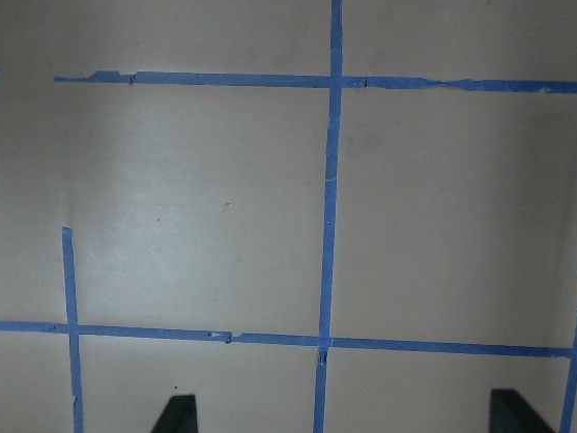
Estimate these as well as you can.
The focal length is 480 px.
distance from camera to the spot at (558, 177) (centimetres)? 41.4 centimetres from the camera.
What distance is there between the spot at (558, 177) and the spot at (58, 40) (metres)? roughly 0.457 metres
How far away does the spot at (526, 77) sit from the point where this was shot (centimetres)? Maybe 40.2 centimetres.
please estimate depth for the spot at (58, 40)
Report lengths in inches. Roughly 17.0 inches.
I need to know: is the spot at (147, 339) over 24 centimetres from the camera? Yes
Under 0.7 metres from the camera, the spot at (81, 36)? Yes
